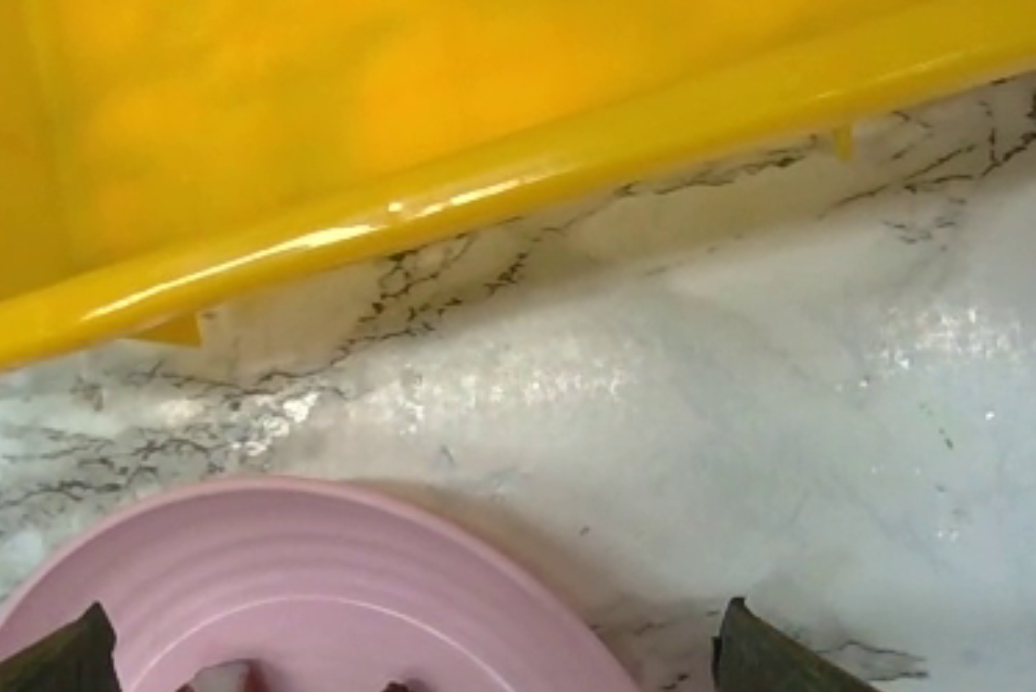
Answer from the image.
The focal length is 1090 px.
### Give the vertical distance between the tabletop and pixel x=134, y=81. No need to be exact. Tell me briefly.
Its height is 0 centimeters.

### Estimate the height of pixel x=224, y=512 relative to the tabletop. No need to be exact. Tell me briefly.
It's 2 centimeters up.

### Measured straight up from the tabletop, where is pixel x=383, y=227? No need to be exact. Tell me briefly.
It's 6 centimeters up.

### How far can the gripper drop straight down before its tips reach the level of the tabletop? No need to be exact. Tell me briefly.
The tips are 10 centimeters up.

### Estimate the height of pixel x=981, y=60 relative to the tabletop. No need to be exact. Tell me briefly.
It's 6 centimeters up.

